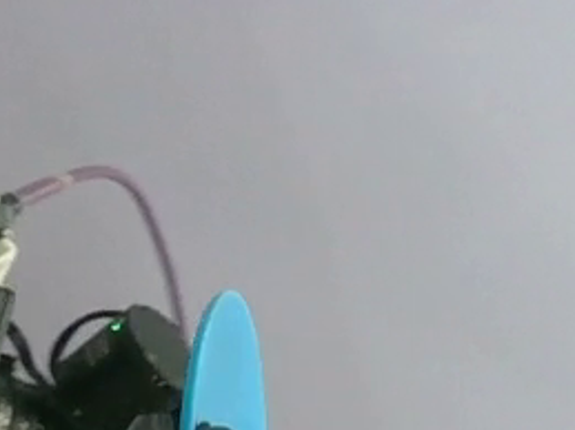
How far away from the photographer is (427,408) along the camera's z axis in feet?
3.02

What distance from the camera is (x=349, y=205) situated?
2.998 feet

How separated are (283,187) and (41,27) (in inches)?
10.81

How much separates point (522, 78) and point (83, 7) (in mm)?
410

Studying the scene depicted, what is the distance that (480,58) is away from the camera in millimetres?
907

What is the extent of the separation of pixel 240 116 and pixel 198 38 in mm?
82

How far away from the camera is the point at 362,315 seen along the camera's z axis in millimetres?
918

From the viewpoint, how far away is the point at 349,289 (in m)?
0.92

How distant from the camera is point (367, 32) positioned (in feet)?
2.98

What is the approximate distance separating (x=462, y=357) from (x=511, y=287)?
0.263 ft

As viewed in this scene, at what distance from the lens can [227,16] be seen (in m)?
0.91

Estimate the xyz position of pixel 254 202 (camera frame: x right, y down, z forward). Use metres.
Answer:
(-0.034, -0.010, 0.915)

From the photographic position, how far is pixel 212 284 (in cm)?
91.8

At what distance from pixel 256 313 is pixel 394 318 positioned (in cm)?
13.0

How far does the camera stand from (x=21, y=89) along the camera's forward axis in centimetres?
91.1

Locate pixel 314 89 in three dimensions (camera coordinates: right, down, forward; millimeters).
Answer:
(22, -114, 910)

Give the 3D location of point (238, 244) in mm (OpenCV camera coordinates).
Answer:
(-49, 30, 916)
